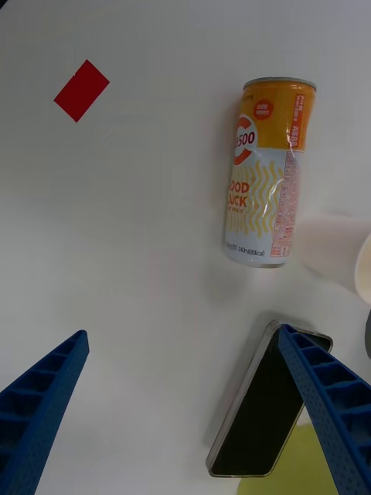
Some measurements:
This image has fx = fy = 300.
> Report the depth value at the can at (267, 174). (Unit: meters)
About 0.214 meters from the camera.
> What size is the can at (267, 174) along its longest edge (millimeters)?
About 131 millimeters, I think.
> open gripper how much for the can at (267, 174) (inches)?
Around 2.0 inches across.
